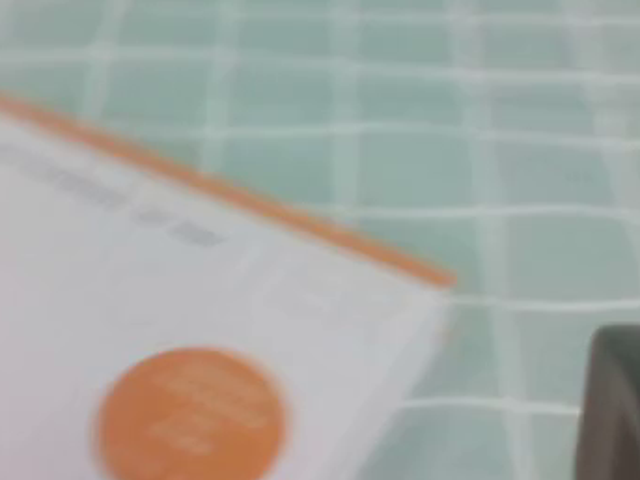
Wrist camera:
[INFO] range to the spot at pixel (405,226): 385 millimetres
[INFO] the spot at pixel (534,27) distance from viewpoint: 476 millimetres
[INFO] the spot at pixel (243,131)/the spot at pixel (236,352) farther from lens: the spot at pixel (243,131)
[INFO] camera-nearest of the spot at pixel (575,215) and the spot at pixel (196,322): the spot at pixel (196,322)
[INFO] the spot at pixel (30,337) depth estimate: 323 millimetres
